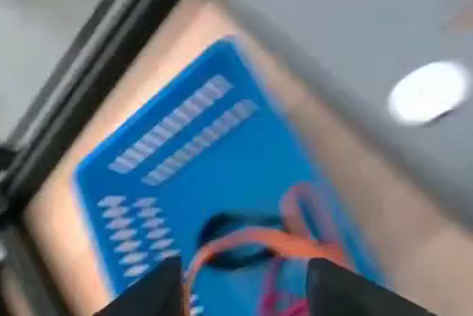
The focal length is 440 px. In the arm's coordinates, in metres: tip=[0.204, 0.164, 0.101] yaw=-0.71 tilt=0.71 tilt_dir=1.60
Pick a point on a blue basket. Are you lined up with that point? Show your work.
Blue basket: at (203, 158)
Spot straight below the gripper: (346, 267)
Gap right in the picture ≈ -0.073 m
Gap up in the picture ≈ 0.061 m
Picture right, in the arm's axes = (cos(yaw), sin(yaw)) = (cos(-0.71), sin(-0.71)) = (0.758, -0.652)
Picture up, in the arm's axes = (-sin(yaw), cos(yaw)) = (0.652, 0.758)
Move = gap right × picture right + gap up × picture up = -0.073 × (0.758, -0.652) + 0.061 × (0.652, 0.758) = (-0.016, 0.094) m
Goal = tip + move = (0.204, 0.164) + (-0.016, 0.094) = (0.188, 0.258) m
Length of the move = √((-0.016)² + 0.094²) = 0.095 m
Lined up (within 0.02 m)? 0.095 ≥ 0.02, so no
